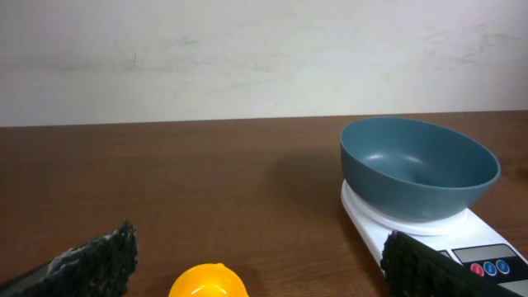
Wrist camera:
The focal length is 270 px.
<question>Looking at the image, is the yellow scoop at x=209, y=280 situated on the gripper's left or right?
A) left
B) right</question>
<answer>A)</answer>
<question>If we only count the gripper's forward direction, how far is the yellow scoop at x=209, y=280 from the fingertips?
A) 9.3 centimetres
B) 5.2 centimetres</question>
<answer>A)</answer>
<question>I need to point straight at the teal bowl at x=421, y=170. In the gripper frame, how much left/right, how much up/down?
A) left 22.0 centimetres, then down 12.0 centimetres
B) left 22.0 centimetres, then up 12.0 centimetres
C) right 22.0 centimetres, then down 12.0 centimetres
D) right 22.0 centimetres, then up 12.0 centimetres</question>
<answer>C)</answer>
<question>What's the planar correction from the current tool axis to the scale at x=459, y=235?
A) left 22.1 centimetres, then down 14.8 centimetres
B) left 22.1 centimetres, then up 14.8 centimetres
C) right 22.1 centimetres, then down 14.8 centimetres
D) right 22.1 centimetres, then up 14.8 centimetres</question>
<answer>C)</answer>
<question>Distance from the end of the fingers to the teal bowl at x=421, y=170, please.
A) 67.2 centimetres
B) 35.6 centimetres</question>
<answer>B)</answer>
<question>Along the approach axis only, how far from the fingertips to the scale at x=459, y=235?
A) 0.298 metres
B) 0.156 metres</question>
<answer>B)</answer>
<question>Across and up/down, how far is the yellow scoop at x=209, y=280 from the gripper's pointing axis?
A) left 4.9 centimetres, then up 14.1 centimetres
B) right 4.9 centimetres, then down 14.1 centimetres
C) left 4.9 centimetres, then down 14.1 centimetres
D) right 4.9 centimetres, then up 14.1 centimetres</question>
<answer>C)</answer>
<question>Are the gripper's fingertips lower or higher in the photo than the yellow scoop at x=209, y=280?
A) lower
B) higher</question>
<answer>B)</answer>
